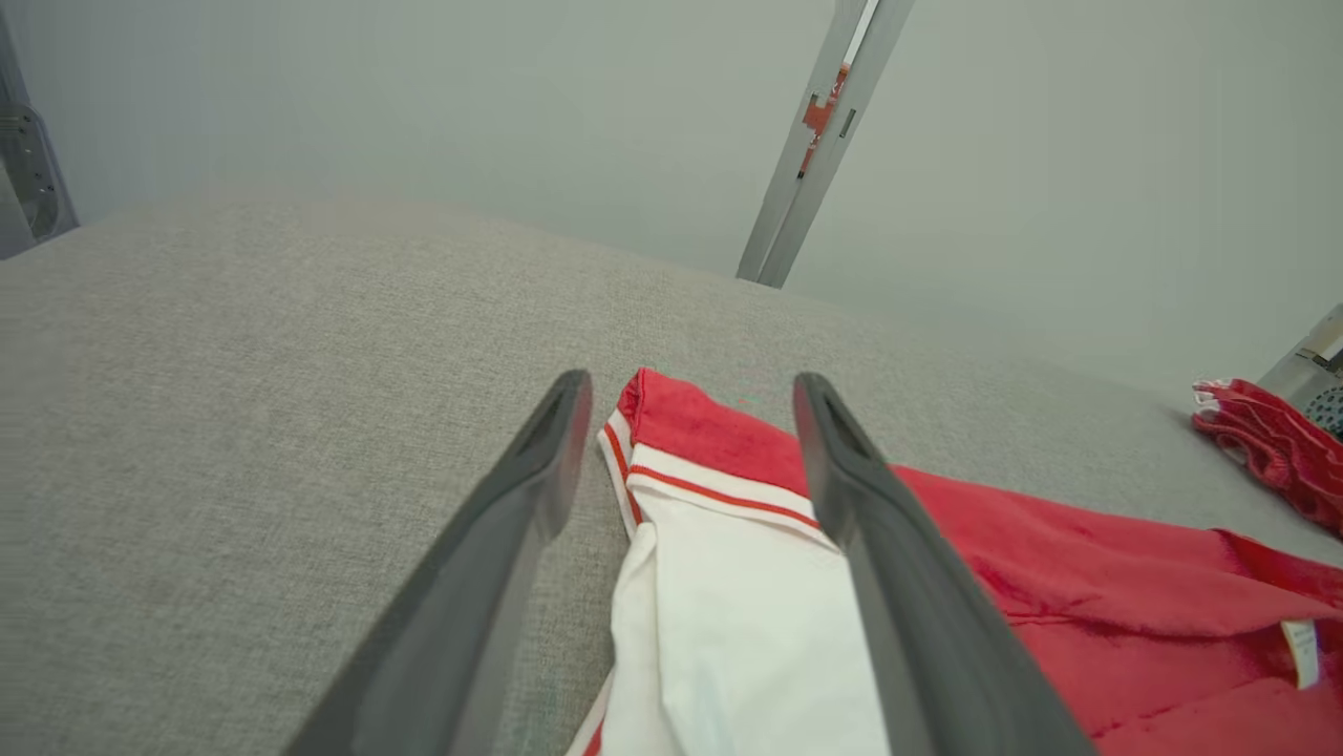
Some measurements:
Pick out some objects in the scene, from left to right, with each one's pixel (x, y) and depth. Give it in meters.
red and white shirt: [737, 627]; 0.172 m
red cloth: [1157, 638]; 0.227 m

